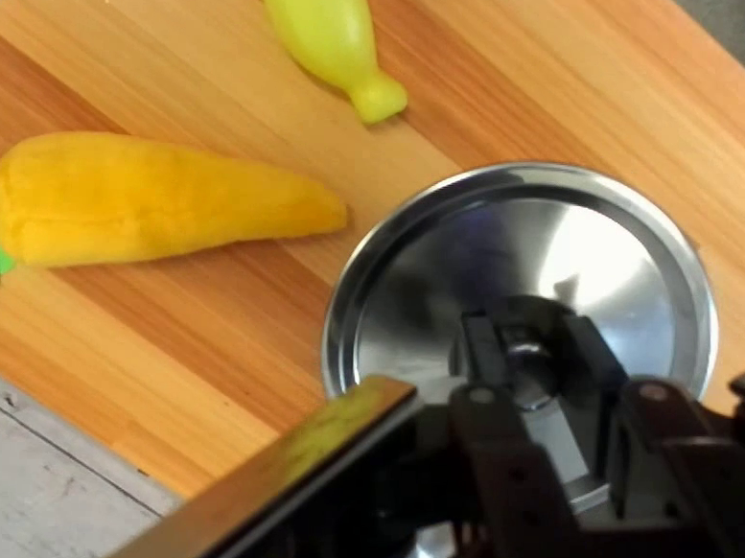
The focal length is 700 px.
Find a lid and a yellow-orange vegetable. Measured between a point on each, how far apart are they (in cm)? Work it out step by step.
Lid: pixel (524, 227), depth ≈ 17.4 cm
Yellow-orange vegetable: pixel (98, 196), depth ≈ 20.7 cm
Gap in the image plane ≈ 12.1 cm
Depth gap = 20.7 − 17.4 = 3.3 cm
Straight-line distance = √(gap in the image plane² + depth gap²) = √(12.1² + 3.3²) = 12.5 cm
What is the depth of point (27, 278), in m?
0.26
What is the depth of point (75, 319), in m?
0.26
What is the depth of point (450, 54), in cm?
22.1
